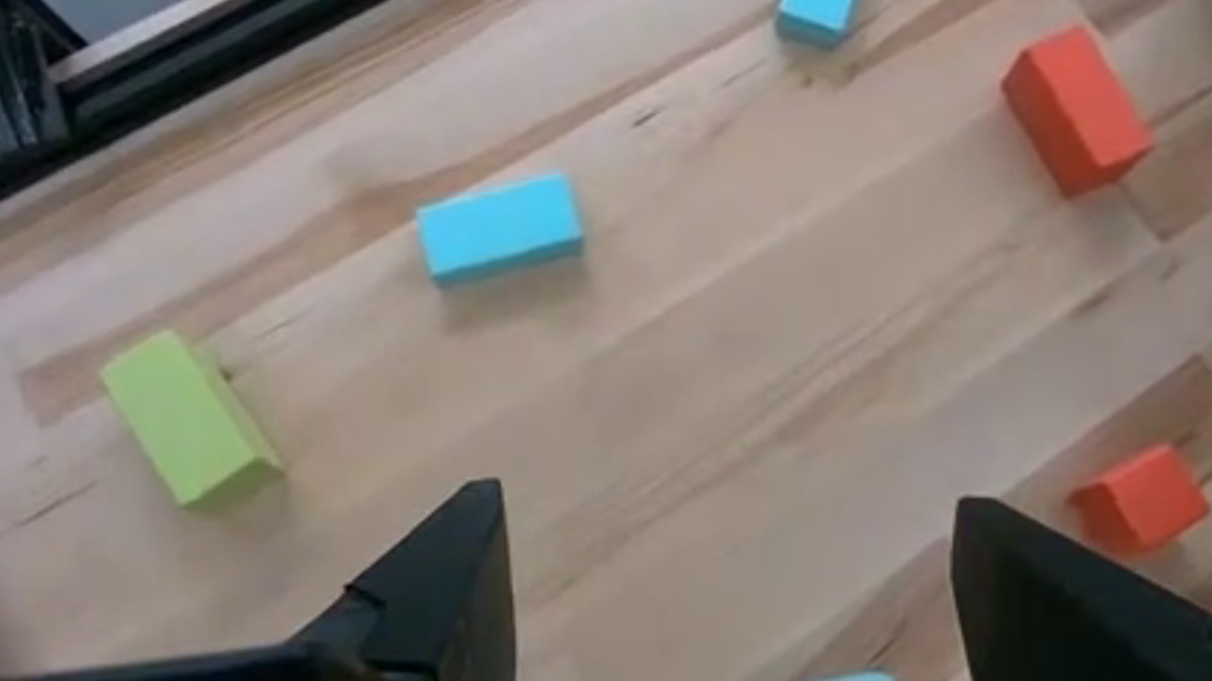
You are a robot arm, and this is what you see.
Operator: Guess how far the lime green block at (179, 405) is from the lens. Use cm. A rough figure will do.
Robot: About 33 cm.
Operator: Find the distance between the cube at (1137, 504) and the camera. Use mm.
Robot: About 344 mm.
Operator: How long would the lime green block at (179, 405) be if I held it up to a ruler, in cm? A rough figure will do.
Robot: About 6 cm.
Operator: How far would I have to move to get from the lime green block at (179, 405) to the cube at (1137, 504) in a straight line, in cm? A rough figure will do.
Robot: About 34 cm.
